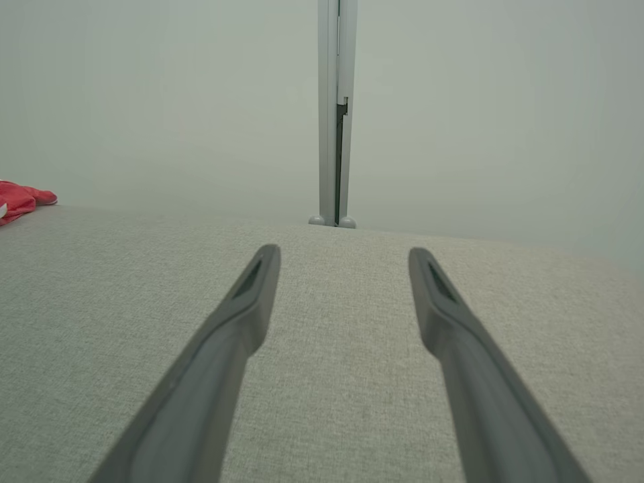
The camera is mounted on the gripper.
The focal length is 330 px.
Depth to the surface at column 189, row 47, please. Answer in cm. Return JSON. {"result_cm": 64.9}
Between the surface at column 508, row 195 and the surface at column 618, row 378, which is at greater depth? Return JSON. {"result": "surface at column 508, row 195"}
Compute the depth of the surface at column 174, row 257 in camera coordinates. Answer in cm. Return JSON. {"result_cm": 37.2}
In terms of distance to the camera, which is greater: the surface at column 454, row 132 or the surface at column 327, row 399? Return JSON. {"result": "surface at column 454, row 132"}
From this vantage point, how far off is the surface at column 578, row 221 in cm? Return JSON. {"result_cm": 63.1}
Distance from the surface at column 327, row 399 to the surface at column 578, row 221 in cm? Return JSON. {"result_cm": 68.4}
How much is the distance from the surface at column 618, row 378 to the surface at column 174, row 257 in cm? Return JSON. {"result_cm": 41.7}
